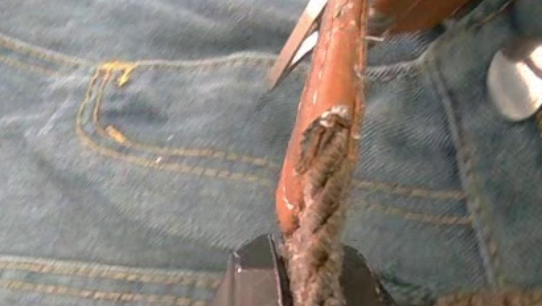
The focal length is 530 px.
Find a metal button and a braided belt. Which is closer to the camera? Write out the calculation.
Metal button: pixel (520, 76), depth ≈ 11.2 cm
Braided belt: pixel (317, 207), depth ≈ 6.8 cm
Comparison: 6.8 < 11.2
Closer to the camera: braided belt
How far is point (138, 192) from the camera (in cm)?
15.1
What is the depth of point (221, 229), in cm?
13.5
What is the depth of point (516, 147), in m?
0.111
